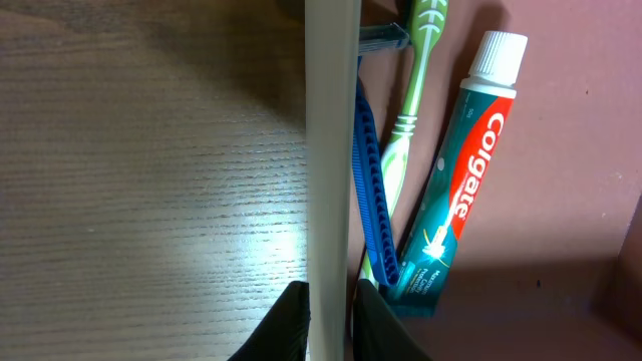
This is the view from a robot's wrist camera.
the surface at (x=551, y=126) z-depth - 15.7 centimeters.
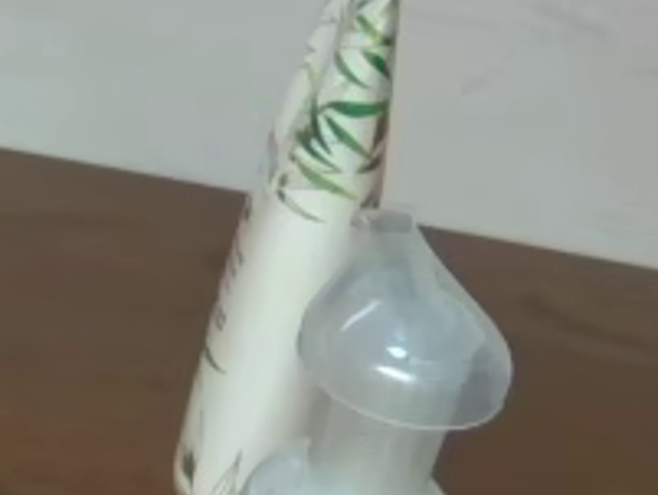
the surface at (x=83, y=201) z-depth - 55.3 centimeters.
